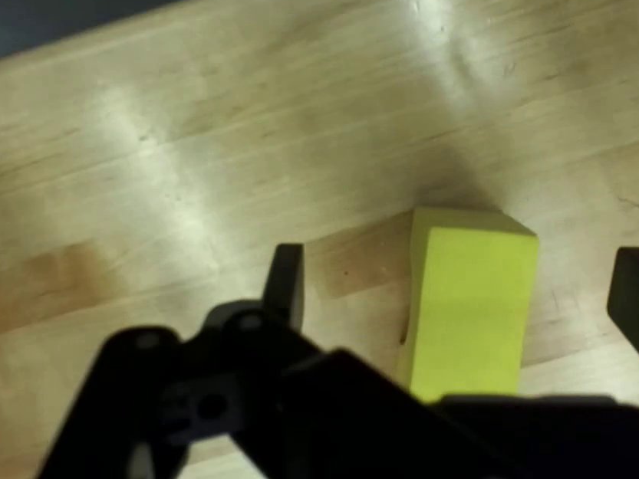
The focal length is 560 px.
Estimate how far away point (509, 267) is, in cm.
18.4
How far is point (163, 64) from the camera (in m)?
0.21
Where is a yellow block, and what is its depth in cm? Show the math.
Position in the image: (472, 248)
Edges: (411, 302), (527, 313)
Apparent size = √((527 − 411)² + (313 − 302)²) = 117 px
Physical size ≈ 3.8 cm
Depth = focal length × physical size / apparent size = 560 × 3.8 / 117 = 18.2 cm
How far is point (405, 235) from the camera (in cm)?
22.0
